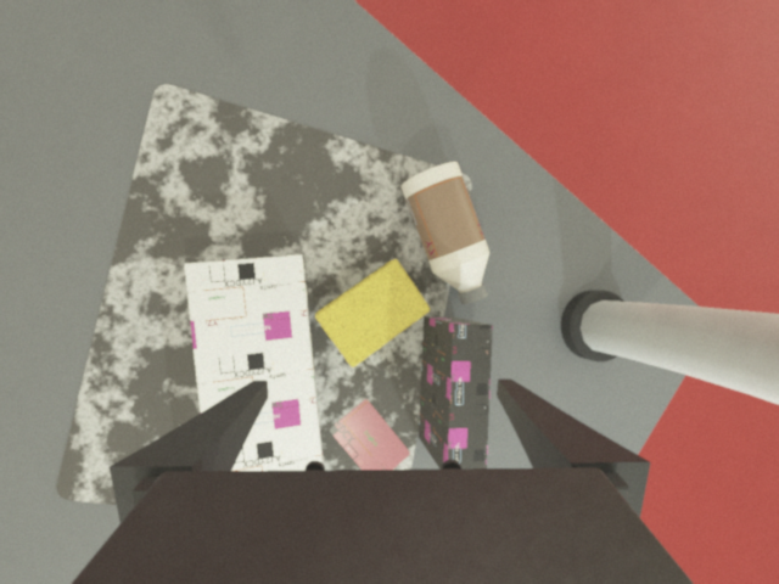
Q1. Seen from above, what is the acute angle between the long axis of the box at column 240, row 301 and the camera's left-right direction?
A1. approximately 85 degrees

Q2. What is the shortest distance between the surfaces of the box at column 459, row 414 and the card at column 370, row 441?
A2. approximately 1.8 centimeters

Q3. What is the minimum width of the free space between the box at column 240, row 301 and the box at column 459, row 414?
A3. approximately 11.2 centimeters

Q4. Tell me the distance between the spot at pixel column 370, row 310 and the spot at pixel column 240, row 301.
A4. approximately 12.9 centimeters

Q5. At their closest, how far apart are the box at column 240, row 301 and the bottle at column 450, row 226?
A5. approximately 12.6 centimeters

